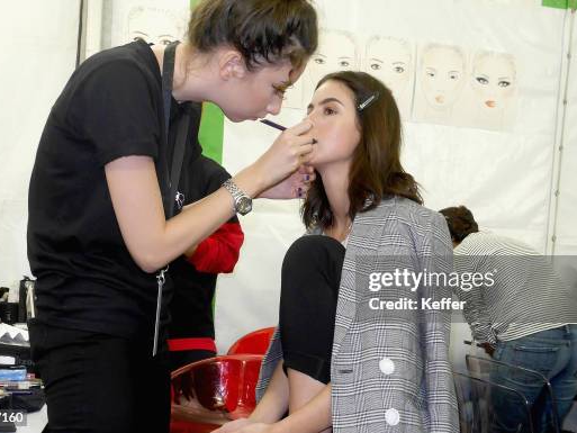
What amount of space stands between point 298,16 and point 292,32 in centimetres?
2

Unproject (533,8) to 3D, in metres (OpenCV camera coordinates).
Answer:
(1.07, -0.91, 3.41)

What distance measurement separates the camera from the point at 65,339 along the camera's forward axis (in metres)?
1.06

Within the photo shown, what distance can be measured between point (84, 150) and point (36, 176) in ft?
0.30

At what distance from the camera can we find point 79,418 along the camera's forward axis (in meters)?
1.05

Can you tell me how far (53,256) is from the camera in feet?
3.49

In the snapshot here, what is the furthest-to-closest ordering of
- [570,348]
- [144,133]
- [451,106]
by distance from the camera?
[451,106], [570,348], [144,133]

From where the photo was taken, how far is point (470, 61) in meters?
3.38

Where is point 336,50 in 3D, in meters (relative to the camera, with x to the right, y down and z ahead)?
(0.20, -0.68, 3.21)

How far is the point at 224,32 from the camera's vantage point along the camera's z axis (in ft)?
3.64

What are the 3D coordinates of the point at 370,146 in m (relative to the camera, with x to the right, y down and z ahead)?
(0.18, -0.15, 1.68)

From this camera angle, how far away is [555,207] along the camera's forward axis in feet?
11.4

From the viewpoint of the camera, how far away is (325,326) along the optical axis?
1.41m

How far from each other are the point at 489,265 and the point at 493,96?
1.00m

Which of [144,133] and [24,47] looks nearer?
[144,133]

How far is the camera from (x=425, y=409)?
136cm

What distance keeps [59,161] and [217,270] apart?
1.20m

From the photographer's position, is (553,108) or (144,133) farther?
(553,108)

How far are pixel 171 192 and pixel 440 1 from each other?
249cm

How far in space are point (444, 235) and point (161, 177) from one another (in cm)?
61

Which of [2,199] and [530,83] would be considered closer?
[2,199]

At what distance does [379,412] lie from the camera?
1329 mm

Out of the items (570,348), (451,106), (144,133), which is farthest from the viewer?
(451,106)
